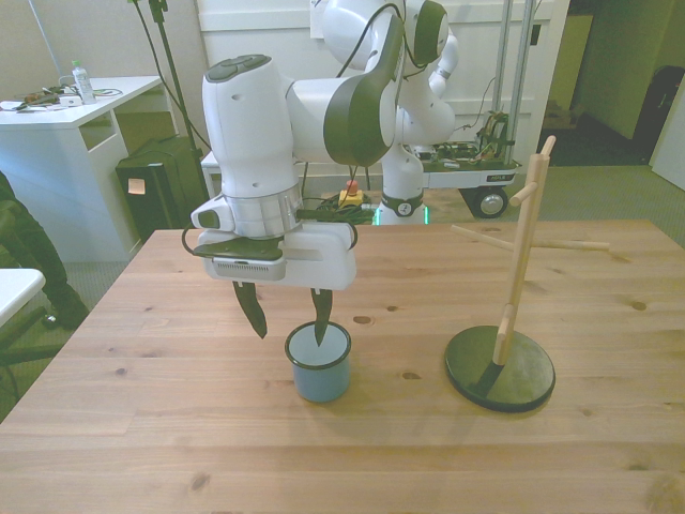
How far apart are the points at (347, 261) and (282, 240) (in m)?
0.080
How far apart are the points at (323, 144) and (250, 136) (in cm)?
8.9
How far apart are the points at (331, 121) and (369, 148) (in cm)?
5.0
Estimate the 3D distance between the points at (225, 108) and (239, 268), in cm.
20.2
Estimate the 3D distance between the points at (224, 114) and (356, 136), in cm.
13.6
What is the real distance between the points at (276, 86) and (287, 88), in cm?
6.5
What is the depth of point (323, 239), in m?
0.462
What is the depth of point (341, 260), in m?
0.470
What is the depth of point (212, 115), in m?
0.404
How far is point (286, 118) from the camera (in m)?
0.428
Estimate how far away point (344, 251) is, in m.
0.473
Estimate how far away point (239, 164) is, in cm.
42.0
